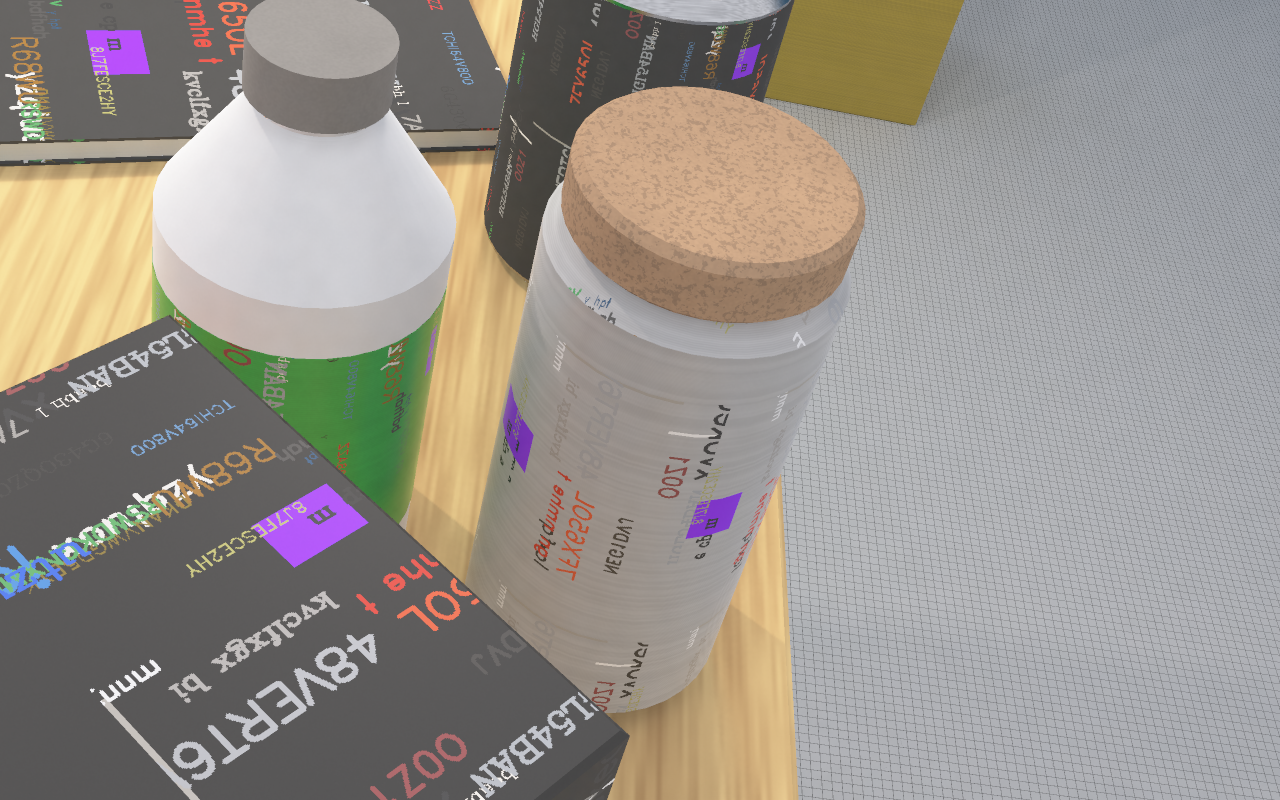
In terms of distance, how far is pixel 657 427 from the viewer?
12.85 inches

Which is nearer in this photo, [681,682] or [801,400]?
[801,400]

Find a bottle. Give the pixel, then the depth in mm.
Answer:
(314,241), 331 mm

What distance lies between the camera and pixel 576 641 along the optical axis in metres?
0.38

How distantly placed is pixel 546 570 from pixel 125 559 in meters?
0.20

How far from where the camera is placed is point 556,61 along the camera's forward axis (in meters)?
0.45

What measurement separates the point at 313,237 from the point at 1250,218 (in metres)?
2.25

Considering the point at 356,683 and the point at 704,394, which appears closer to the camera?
the point at 356,683

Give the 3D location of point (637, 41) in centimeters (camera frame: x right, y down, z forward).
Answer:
(-0.1, -9.4, 43.5)

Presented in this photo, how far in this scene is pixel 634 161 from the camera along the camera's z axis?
0.32 m

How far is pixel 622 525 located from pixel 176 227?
0.11 metres

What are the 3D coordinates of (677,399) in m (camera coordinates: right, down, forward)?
(0.007, 0.000, 0.320)

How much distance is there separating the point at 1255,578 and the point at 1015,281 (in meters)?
0.50

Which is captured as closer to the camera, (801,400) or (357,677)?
(357,677)

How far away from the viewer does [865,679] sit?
1625 mm

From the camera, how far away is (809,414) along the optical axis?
6.167 feet

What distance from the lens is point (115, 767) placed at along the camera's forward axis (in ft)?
0.49

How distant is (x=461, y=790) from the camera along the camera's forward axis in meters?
0.15
